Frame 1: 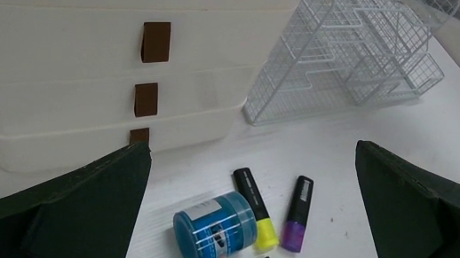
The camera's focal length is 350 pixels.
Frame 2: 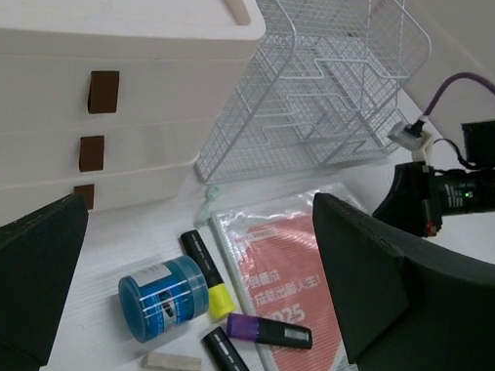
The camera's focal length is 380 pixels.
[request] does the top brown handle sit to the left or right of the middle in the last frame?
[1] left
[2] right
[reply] [1] left
